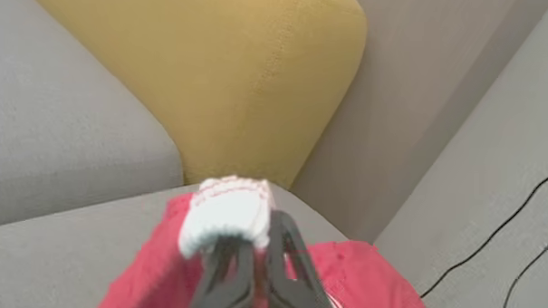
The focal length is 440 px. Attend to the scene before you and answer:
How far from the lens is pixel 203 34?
754 millimetres

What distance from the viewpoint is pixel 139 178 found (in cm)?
73.4

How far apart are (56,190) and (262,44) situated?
36.4cm

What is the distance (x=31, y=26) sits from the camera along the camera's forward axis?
90.5 centimetres

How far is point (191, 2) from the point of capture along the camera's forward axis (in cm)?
75.9

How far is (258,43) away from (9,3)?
2.118 ft

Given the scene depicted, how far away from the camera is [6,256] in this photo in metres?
0.40

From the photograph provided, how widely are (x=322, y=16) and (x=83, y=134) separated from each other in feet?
1.33

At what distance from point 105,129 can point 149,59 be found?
0.19 meters

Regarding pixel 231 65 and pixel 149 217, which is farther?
pixel 231 65

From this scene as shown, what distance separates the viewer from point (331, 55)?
2.496ft

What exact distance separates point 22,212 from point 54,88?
0.816 feet

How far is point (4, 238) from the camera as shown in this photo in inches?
16.39

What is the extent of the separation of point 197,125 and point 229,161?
89 mm

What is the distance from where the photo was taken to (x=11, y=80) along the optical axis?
69.7cm

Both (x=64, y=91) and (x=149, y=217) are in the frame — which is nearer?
(x=149, y=217)

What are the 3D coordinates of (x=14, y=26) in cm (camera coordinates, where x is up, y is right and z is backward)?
(25.1, -51.2, -86.9)

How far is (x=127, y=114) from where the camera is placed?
776 millimetres

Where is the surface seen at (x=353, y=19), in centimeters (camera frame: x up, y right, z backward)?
(22.1, 13.1, -75.9)

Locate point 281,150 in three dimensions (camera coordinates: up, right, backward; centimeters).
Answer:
(0.5, 1.3, -82.9)
